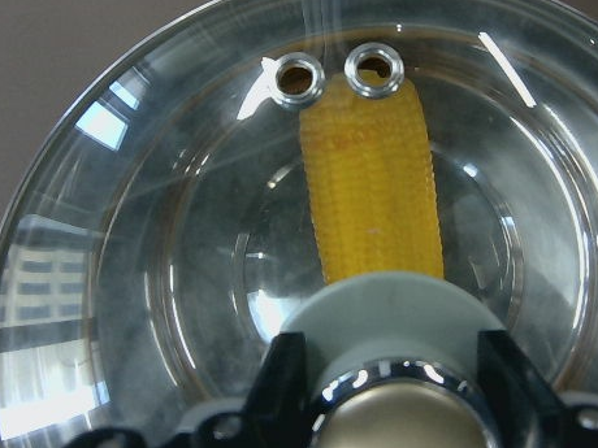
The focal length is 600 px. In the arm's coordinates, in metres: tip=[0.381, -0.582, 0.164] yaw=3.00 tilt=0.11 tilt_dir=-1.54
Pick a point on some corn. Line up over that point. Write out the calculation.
Corn: at (375, 191)
Spot straight below the gripper: (390, 361)
Gap right in the picture ~ -0.001 m
Gap up in the picture ~ 0.040 m
Picture right, in the arm's axes = (cos(yaw), sin(yaw)) = (cos(3.00), sin(3.00)) = (-0.990, 0.141)
Picture up, in the arm's axes = (-sin(yaw), cos(yaw)) = (-0.141, -0.990)
Move = gap right * picture right + gap up * picture up = -0.001 * (-0.990, 0.141) + 0.040 * (-0.141, -0.990) = (-0.005, -0.040) m
Goal = tip + move = (0.381, -0.582) + (-0.005, -0.040) = (0.376, -0.622) m
Distance to move = sqrt((-0.005)**2 + (-0.040)**2) = 0.040 m
Already lined up (within 0.02 m)? 0.040 >= 0.02, so no
